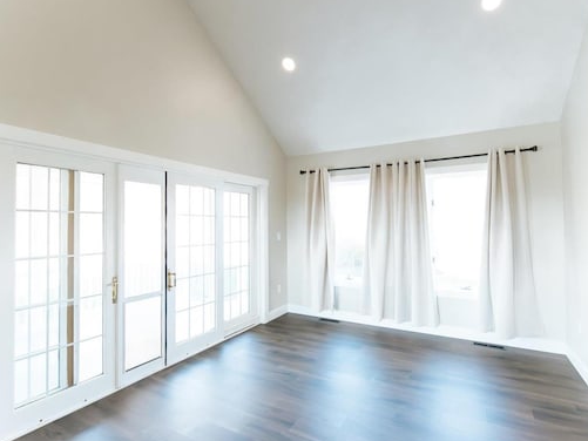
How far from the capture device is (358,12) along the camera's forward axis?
302cm

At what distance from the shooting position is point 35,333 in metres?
2.54

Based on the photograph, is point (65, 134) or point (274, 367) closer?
point (65, 134)

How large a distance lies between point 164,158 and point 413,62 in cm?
283

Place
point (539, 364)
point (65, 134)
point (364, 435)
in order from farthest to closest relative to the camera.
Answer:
point (539, 364)
point (65, 134)
point (364, 435)

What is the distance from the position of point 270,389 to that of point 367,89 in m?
3.43

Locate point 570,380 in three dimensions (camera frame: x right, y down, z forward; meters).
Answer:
(2.60, 1.50, 2.74)

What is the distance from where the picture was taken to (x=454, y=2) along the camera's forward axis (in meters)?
2.70

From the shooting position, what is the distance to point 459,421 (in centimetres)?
226

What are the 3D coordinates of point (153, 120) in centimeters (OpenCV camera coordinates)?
(-138, -100, 323)

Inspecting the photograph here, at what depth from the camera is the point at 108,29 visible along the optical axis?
285 centimetres

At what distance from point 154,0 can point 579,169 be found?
4473 millimetres

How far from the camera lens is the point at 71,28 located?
2607 mm

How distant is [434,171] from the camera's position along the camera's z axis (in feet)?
13.4

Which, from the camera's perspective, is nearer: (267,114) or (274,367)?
(274,367)

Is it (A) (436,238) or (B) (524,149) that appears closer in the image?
(B) (524,149)

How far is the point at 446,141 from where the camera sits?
398 cm

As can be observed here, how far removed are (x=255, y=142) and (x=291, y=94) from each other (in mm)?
882

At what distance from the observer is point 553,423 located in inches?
85.3

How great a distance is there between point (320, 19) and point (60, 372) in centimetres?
397

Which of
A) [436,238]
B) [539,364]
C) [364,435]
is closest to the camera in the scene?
[364,435]

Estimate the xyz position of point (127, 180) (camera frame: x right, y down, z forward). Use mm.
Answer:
(-1550, -384, 3081)

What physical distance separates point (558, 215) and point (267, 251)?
12.3 feet
